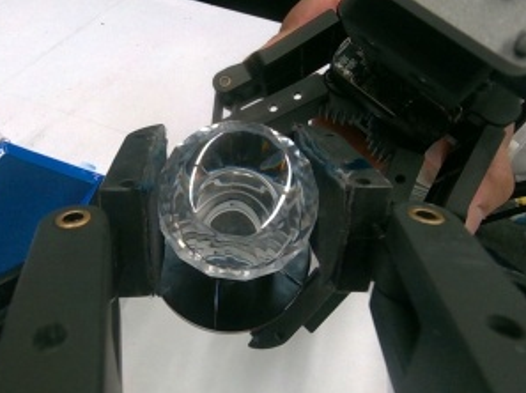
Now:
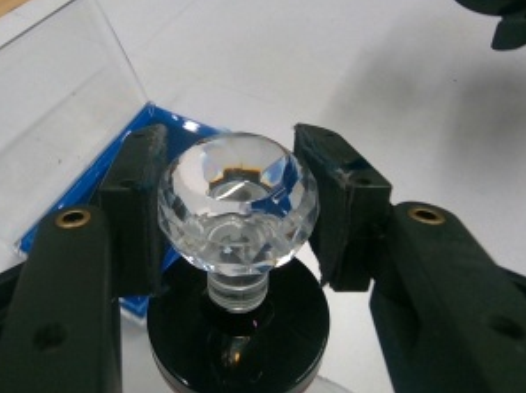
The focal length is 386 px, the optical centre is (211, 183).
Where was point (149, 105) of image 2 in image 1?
[3, 142]
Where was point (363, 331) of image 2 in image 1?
[213, 365]
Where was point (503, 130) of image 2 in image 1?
hidden
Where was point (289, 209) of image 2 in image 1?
moved
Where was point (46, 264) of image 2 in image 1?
on the gripper
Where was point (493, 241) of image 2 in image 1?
hidden
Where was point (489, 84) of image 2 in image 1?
hidden
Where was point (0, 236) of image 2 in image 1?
out of view
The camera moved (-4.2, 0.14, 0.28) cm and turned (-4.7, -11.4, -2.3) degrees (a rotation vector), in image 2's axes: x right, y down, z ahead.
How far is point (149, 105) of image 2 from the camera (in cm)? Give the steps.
Same point in image 1: (3, 142)
Lens distortion: small
With the camera's turn undone = (3, 142) rotated by (4.7, 11.4, 2.3) degrees = (94, 108)
Parallax in x = 94 - 149 = -55 px
Pixels from centre = 94 - 211 = -117 px
Depth = (focal length * move right - pixels from centre * move ahead) / parallax = (386 * (-4.2) - (-117) * 0.28) / (-55) = (-1621.2 - (-32.76)) / (-55) = -1588.44 / (-55) = 28.9 cm
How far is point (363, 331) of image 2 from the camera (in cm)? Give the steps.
Same point in image 1: (213, 365)
Lens distortion: small
With the camera's turn undone = (213, 365) rotated by (4.7, 11.4, 2.3) degrees = (283, 332)
Parallax in x = 283 - 363 = -80 px
Pixels from centre = 283 - 211 = 72 px
Depth = (focal length * move right - pixels from centre * move ahead) / parallax = (386 * (-4.2) - 72 * 0.28) / (-80) = (-1621.2 - 20.16) / (-80) = -1641.36 / (-80) = 20.5 cm
